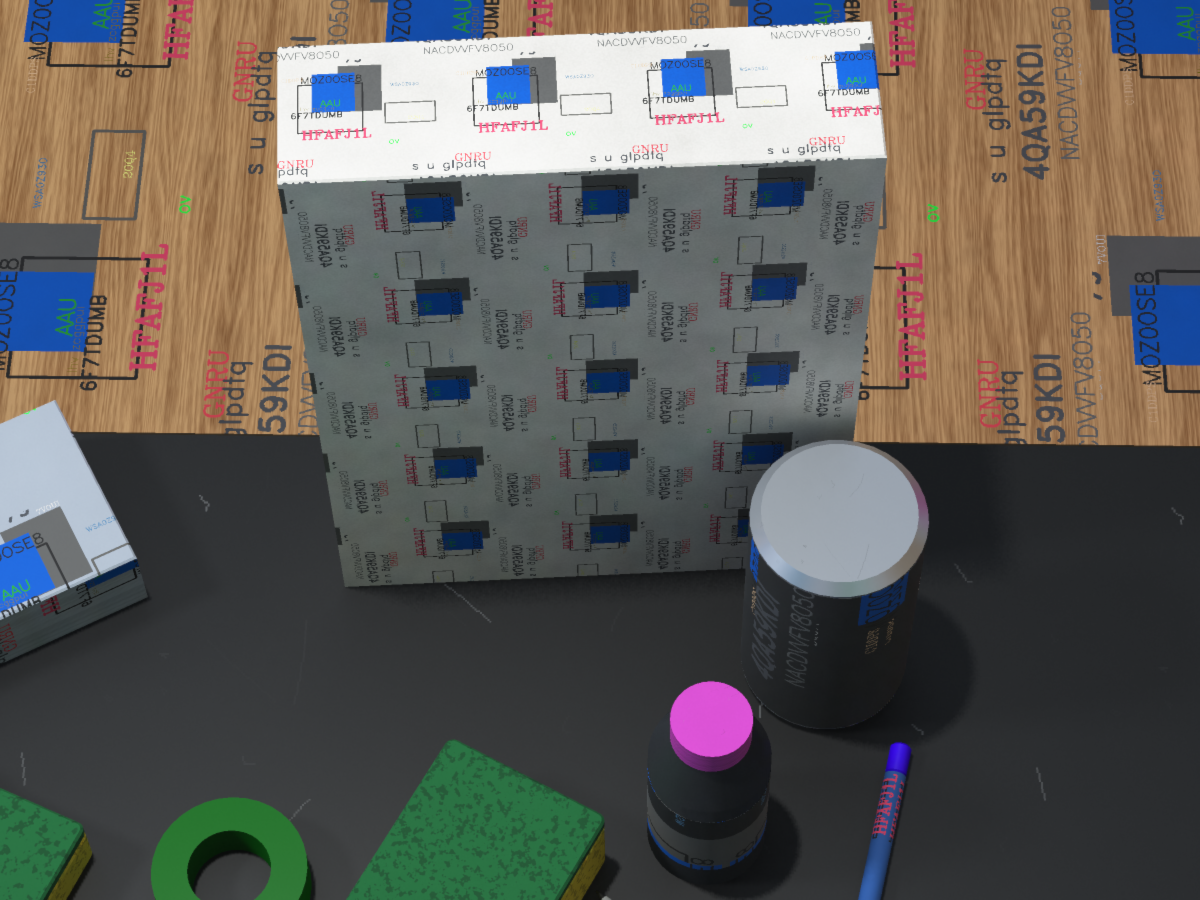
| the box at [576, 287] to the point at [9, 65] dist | 5 feet |
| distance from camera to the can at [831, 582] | 4 feet |
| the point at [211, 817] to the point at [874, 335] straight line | 4 feet |
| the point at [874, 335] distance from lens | 8 feet |
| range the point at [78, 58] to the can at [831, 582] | 5 feet |
